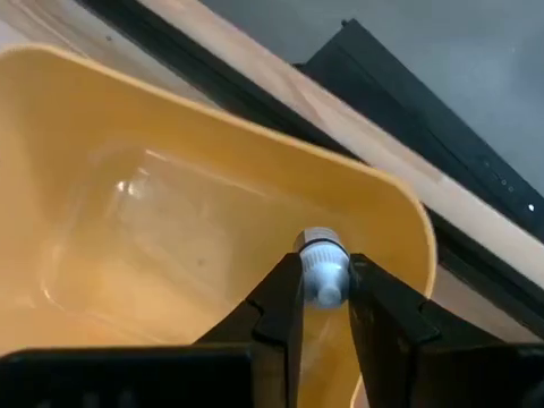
Find the real distance, not the image one, between the small white-capped bottle at pixel (320, 263) and the yellow bin at pixel (151, 237). Use mm.
Somewhere around 148 mm.
Find the real distance, not the image one, between the point at (185, 119) and the point at (336, 295). Use mm.
Somewhere around 104 mm.
Find the real distance, not the image one, between the point at (359, 186) and the point at (443, 263). Use mm.
Somewhere around 85 mm.
Find the real distance, not the image one, between the point at (394, 59) and the point at (278, 280). Use mm.
Somewhere around 581 mm.
Give me the range from the camera to the small white-capped bottle at pixel (320, 263). Use mm.
It's about 100 mm away.
Compare the point at (359, 186) with the yellow bin at pixel (151, 237): which one is closer to the camera?
Closer: the point at (359, 186)
How far does the camera sit from the point at (278, 280)? Use mm.
85 mm or so.
